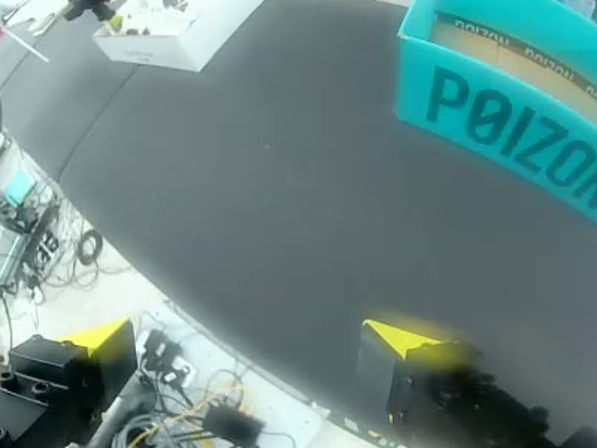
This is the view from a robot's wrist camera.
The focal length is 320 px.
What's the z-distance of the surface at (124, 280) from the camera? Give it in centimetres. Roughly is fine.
around 131 cm

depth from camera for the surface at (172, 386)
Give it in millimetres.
around 977 mm

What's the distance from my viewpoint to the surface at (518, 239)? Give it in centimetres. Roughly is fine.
around 36 cm

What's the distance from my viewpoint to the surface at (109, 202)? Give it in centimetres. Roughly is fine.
around 51 cm

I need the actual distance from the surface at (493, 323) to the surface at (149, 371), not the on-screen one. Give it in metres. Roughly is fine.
around 1.11 m

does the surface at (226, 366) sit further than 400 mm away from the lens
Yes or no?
yes

